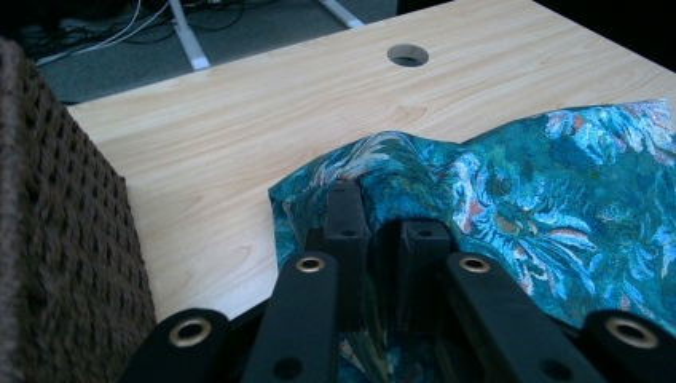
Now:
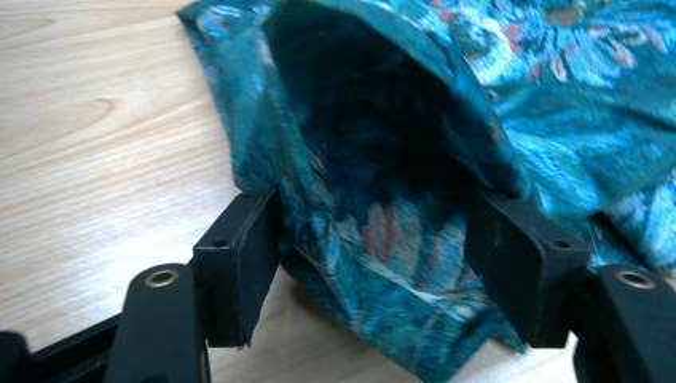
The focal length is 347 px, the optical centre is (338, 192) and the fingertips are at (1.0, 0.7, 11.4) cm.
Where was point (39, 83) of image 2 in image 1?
[206, 240]
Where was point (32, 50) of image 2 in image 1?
[197, 218]
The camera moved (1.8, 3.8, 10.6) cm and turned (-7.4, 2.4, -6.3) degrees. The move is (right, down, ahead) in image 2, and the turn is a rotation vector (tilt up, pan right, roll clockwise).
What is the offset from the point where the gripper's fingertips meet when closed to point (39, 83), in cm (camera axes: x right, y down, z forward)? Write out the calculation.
Match in image 1: (206, 240)
Lens distortion: small
With the camera's turn undone = (206, 240) rotated by (7.4, -2.4, 6.3) degrees = (188, 180)
Shift in x = 188 − 39 = 149 px
Pixels from centre = 188 − 338 = -150 px
Depth = (focal length × move right − pixels from centre × move ahead) / shift = (347 × 1.8 − (-150) × 10.6) / 149 = (624.6 − (-1590)) / 149 = 2214.6 / 149 = 14.9 cm
Right of the camera ≈ -13.0 cm
Down from the camera ≈ -4.7 cm
Offset = (right, down, depth) − fingertips = (-13.0, -4.7, 14.9) − (1.0, 0.7, 11.4) = (-14.0, -5.4, 3.5) cm
Would closing now pinch that exact spot? no
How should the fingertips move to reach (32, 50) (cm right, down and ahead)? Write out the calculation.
Match in image 1: (197, 218)
Lens distortion: small
With the camera's turn undone = (197, 218) rotated by (7.4, -2.4, 6.3) degrees = (180, 157)
Shift in x = 180 − 32 = 148 px
Pixels from centre = 180 − 338 = -158 px
Depth = (focal length × move right − pixels from centre × move ahead) / shift = (347 × 1.8 − (-158) × 10.6) / 148 = (624.6 − (-1674.8)) / 148 = 2299.4 / 148 = 15.5 cm
Right of the camera = (x − centre x) × depth / focal length = (32 − 338) × 15.5 / 347 = -13.7 cm
Down from the camera = (y − centre y) × depth / focal length = (50 − 192) × 15.5 / 347 = -6.3 cm
Offset = (right, down, depth) − fingertips = (-13.7, -6.3, 15.5) − (1.0, 0.7, 11.4) = (-14.7, -7.0, 4.1) cm
Would closing now pinch that exact spot? no
